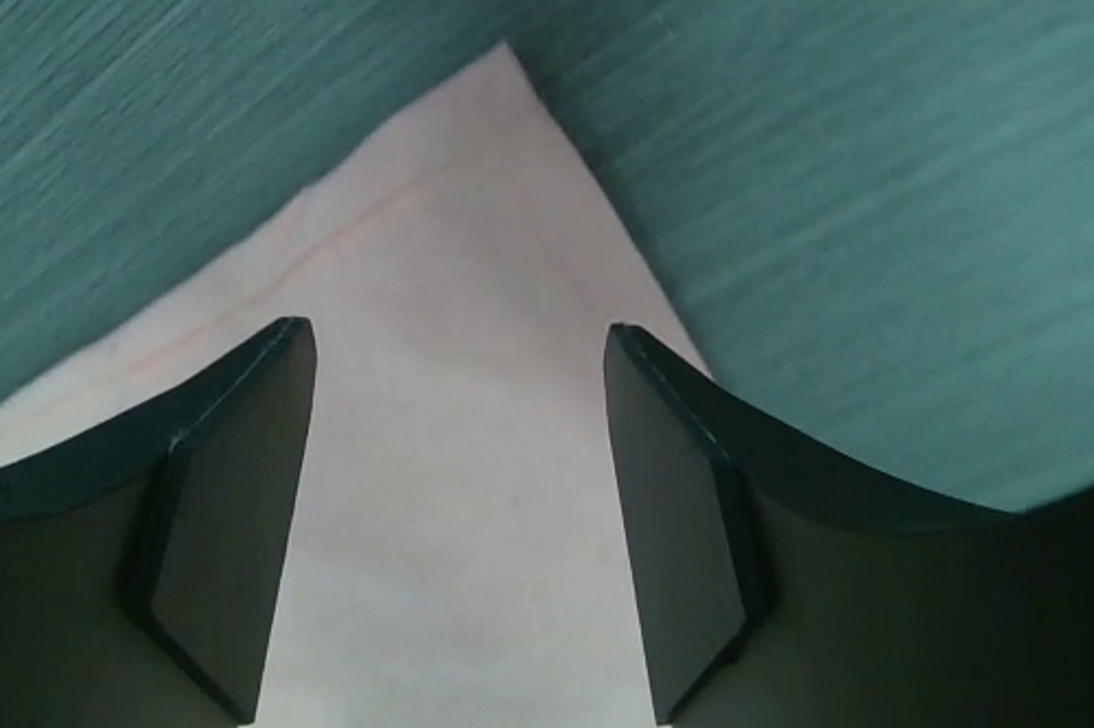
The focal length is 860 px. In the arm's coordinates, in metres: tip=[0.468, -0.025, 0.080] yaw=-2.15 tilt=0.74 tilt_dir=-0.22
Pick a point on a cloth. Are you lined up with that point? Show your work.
Cloth: pixel (458, 628)
Where the gripper would land, going straight down: (535, 274)
Gap right in the image ~ -0.020 m
Gap up in the image ~ -0.103 m
Image right, in the arm's axes = (cos(yaw), sin(yaw)) = (cos(-2.15), sin(-2.15)) = (-0.547, -0.837)
Image up, in the arm's axes = (-sin(yaw), cos(yaw)) = (0.837, -0.547)
Move = gap right * image right + gap up * image up = -0.020 * (-0.547, -0.837) + (-0.103) * (0.837, -0.547) = (-0.075, 0.073) m
New position = tip + move = (0.468, -0.025) + (-0.075, 0.073) = (0.393, 0.048) m
Length of the move = sqrt((-0.075)**2 + 0.073**2) = 0.105 m
Lined up (within 0.02 m)? 0.105 >= 0.02, so no
